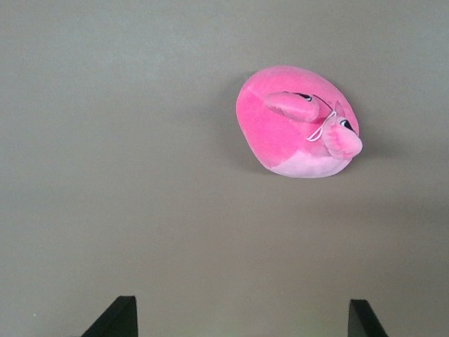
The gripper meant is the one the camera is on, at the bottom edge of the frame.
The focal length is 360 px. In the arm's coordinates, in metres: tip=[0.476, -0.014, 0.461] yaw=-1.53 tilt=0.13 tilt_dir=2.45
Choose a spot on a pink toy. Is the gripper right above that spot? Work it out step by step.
Pink toy: pixel (297, 122)
Going straight down, the gripper lands at: (282, 175)
Error right in the image: about 0.025 m
Error up in the image: about 0.087 m
Image right, in the arm's axes = (cos(yaw), sin(yaw)) = (cos(-1.53), sin(-1.53)) = (0.041, -0.999)
Image up, in the arm's axes = (-sin(yaw), cos(yaw)) = (0.999, 0.041)
Move = error right * image right + error up * image up = 0.025 * (0.041, -0.999) + 0.087 * (0.999, 0.041) = (0.088, -0.021) m
Target = tip + move = (0.476, -0.014) + (0.088, -0.021) = (0.564, -0.035) m
Length of the move = sqrt(0.088^2 + (-0.021)^2) = 0.090 m
Lined up (within 0.02 m)? 0.090 >= 0.02, so no
